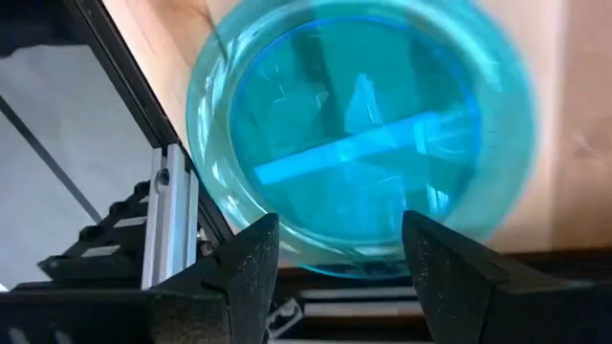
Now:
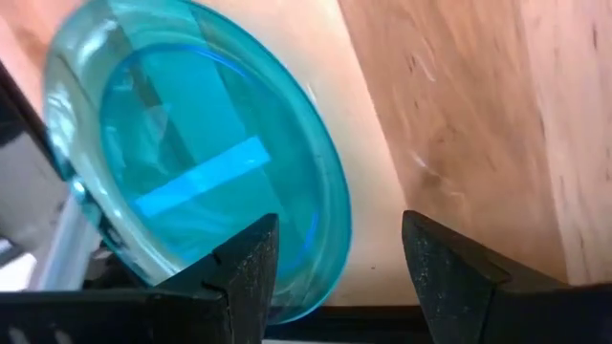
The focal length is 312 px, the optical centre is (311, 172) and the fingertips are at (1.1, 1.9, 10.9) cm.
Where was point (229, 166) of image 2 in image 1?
[386, 139]
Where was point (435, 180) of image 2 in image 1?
[586, 154]
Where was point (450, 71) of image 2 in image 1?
out of view
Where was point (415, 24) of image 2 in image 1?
out of view
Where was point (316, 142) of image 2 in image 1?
[494, 120]
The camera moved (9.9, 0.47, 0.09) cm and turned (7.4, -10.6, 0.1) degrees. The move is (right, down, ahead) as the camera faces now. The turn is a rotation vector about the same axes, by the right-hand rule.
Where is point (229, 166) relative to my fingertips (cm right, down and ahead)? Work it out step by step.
Match in image 1: (386, 139)
Lens distortion: small
Without the rotation = (386, 139) rotated by (-7.4, 10.6, -0.1) degrees = (450, 179)
Shift in x = 450 - 229 = 221 px
Pixels from centre = 450 - 311 = 139 px
Depth = (focal length · move right - pixels from centre · move ahead) / shift = (312 · 9.9 - 139 · 0.09) / 221 = (3088.8 - 12.51) / 221 = 3076.29 / 221 = 13.9 cm
Right of the camera = (x - centre x) · depth / focal length = (229 - 311) · 13.9 / 312 = -3.7 cm
Down from the camera = (y - centre y) · depth / focal length = (166 - 172) · 13.9 / 312 = -0.3 cm
Offset = (right, down, depth) - fingertips = (-3.7, -0.3, 13.9) - (1.1, 1.9, 10.9) = (-4.8, -2.2, 3.0) cm
Would the fingertips close on that exact spot? no
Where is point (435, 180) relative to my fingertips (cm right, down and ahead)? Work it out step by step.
Match in image 1: (586, 154)
Lens distortion: small
Without the rotation = (586, 154) rotated by (-7.4, 10.6, -0.1) degrees = (710, 194)
Shift in x = 710 - 435 = 275 px
Pixels from centre = 710 - 311 = 399 px
Depth = (focal length · move right - pixels from centre · move ahead) / shift = (312 · 9.9 - 399 · 0.09) / 275 = (3088.8 - 35.91) / 275 = 3052.89 / 275 = 11.1 cm
Right of the camera = (x - centre x) · depth / focal length = (435 - 311) · 11.1 / 312 = 4.4 cm
Down from the camera = (y - centre y) · depth / focal length = (180 - 172) · 11.1 / 312 = 0.3 cm
Offset = (right, down, depth) - fingertips = (4.4, 0.3, 11.1) - (1.1, 1.9, 10.9) = (3.3, -1.6, 0.2) cm
Would the fingertips close on that exact spot? maybe
